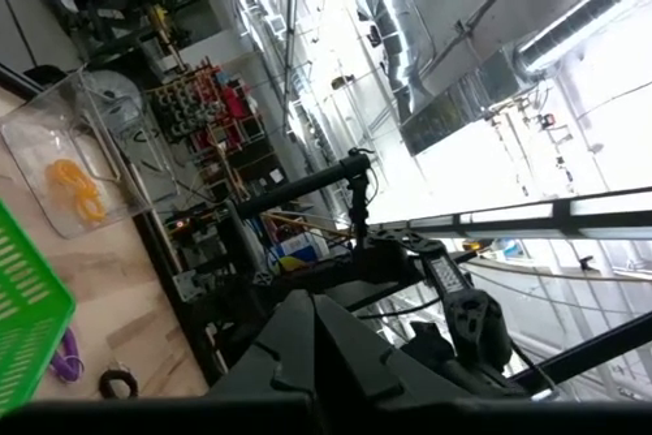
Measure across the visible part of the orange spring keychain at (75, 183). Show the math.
True size ≈ 9.2 cm
Edges: (58, 160), (102, 220)
Size in pixels = √((102 − 58)² + (220 − 160)²) = 74 px
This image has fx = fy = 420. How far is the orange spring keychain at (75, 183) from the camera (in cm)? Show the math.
Depth = focal length × true size / size in pixels = 420 × 9.2 / 74 = 52.2 cm
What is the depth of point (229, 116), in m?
3.746
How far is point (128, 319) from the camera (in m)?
0.603
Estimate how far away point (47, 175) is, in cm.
53.0
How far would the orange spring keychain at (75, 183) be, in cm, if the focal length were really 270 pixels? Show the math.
Depth = focal length × true size / size in pixels = 270 × 9.2 / 74 = 33.6 cm
